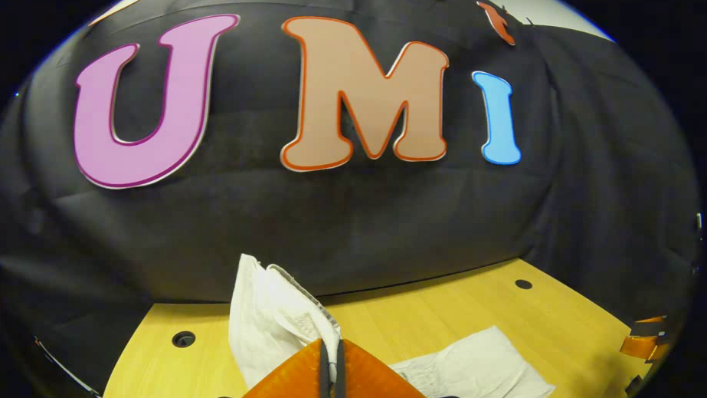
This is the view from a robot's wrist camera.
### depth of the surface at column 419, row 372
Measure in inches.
Its depth is about 10.5 in.

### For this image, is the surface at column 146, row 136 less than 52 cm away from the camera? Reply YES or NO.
YES

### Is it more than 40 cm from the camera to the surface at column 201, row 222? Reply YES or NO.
NO

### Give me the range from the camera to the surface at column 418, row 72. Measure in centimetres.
Looks like 35.4 cm.

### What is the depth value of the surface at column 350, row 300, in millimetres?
Looks like 475 mm.

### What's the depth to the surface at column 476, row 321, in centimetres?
The depth is 38.0 cm.

